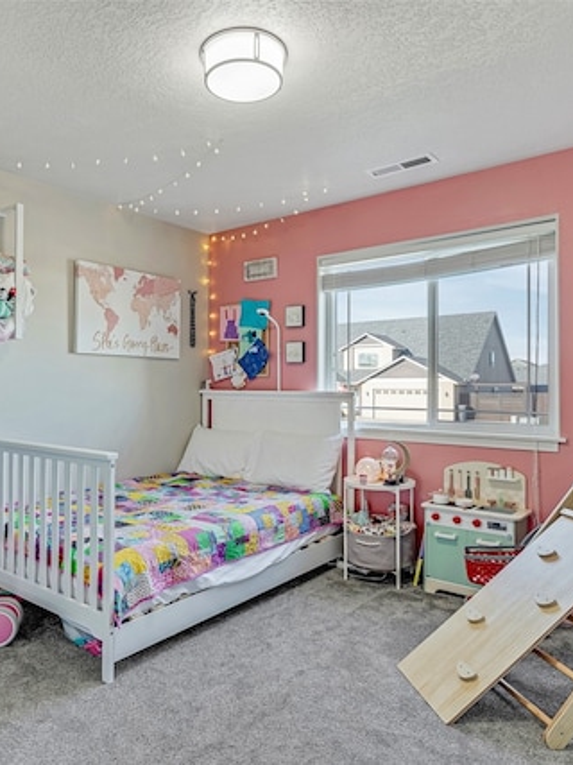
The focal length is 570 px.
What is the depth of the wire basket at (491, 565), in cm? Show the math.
Edge pixels: (464, 551), (519, 551)
True span ≈ 27.9 cm
Span in the image = 519 - 464 = 55 px
Distance from the camera = focal length × true span / span in the image = 570 × 27.9 / 55 = 289.1 cm
